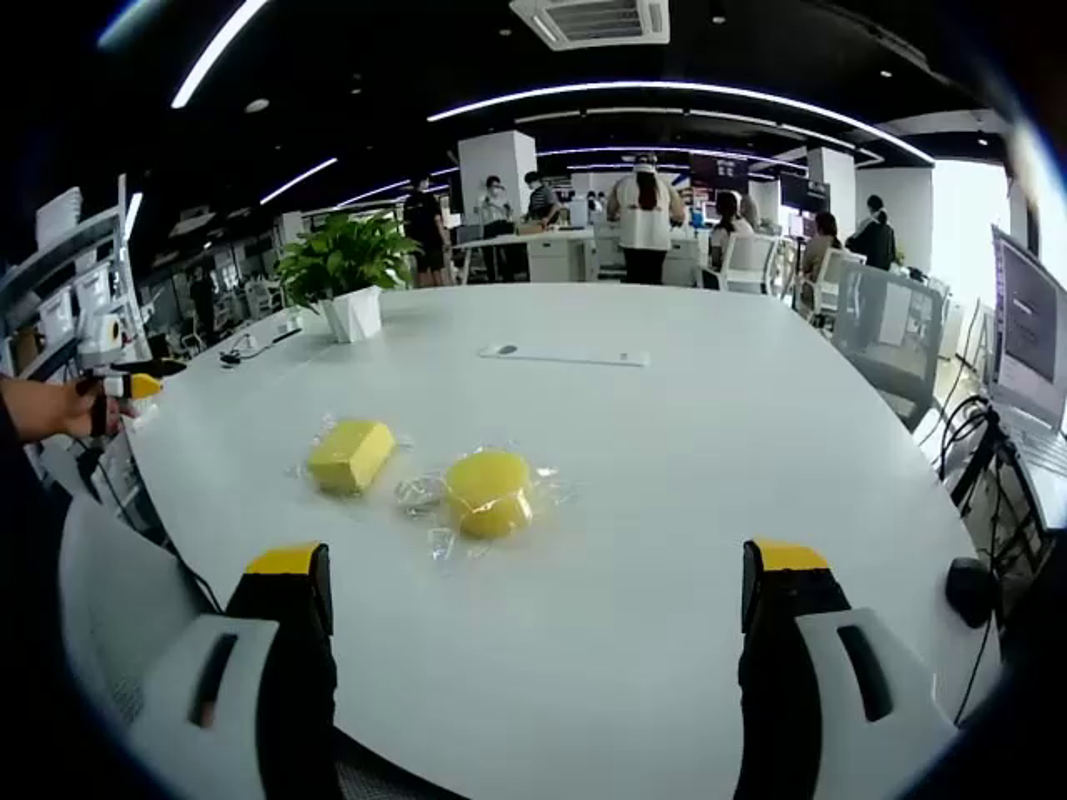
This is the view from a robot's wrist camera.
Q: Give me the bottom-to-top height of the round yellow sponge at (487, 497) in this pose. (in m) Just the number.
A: 0.037
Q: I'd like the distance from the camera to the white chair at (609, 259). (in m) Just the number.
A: 3.062
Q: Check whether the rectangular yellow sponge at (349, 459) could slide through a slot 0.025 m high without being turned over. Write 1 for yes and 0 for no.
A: 0
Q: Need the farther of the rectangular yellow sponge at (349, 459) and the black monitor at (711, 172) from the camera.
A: black monitor
